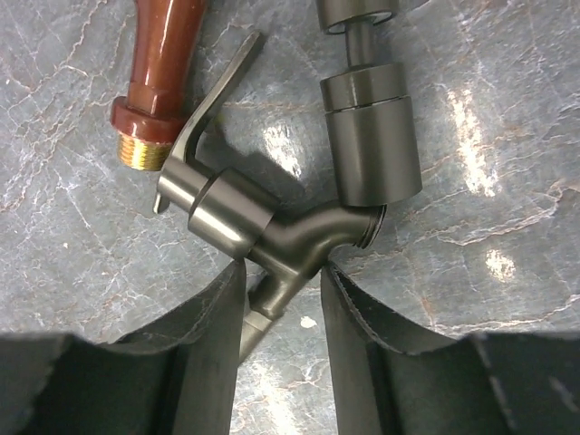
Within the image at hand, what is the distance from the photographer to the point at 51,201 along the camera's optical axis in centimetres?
18.1

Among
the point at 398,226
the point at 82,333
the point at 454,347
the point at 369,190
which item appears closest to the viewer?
the point at 454,347

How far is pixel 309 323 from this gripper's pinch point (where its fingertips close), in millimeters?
34

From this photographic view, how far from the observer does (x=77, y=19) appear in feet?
0.463

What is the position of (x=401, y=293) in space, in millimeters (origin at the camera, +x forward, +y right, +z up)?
(146, 47, -31)

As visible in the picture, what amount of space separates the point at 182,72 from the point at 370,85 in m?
0.065

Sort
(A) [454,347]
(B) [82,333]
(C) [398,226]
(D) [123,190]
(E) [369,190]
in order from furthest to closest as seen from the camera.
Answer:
(B) [82,333]
(D) [123,190]
(C) [398,226]
(E) [369,190]
(A) [454,347]

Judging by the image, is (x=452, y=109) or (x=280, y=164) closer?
(x=452, y=109)

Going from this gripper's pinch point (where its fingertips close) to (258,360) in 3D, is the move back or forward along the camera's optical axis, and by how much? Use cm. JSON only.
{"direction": "forward", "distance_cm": 3.3}

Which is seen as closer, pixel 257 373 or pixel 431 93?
pixel 431 93

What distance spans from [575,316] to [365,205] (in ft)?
0.308

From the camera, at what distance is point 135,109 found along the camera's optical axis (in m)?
0.123

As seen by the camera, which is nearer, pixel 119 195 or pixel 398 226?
pixel 398 226

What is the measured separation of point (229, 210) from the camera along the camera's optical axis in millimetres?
127

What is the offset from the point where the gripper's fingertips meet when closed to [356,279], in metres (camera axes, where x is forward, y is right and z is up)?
(0.001, 0.031, -0.005)

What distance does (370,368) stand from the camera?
6.2cm

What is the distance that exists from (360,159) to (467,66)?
0.046 metres

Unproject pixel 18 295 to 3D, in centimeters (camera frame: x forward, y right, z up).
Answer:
(21.7, -16.7, -4.8)

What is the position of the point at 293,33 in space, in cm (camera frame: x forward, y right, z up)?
(12.2, 0.2, 6.4)

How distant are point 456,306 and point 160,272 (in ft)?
0.449

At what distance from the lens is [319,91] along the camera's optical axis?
4.98 inches

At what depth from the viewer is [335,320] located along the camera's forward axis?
102mm

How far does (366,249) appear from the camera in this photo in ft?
0.471

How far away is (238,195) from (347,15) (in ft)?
0.217

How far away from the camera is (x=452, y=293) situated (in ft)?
0.460

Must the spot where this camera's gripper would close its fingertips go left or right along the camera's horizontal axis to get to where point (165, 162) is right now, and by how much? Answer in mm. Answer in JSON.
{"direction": "left", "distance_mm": 43}
